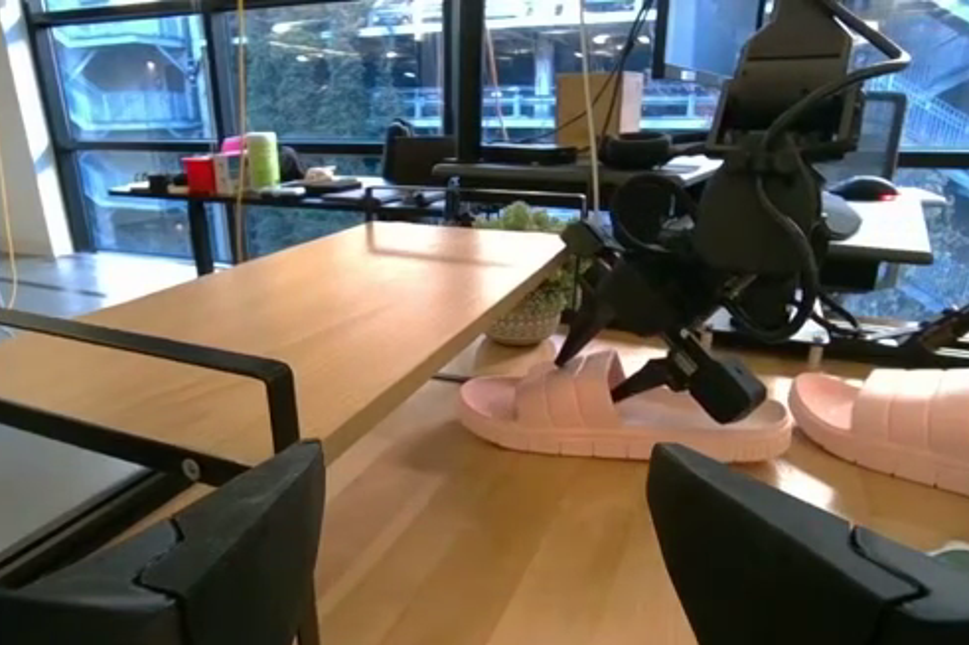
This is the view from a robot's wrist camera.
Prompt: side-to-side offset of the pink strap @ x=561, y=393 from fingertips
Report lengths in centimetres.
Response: About 8.8 cm to the right, I think.

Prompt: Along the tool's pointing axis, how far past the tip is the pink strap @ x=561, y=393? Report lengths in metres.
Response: 0.365 m.

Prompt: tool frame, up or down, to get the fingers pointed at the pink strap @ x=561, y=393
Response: It's down.

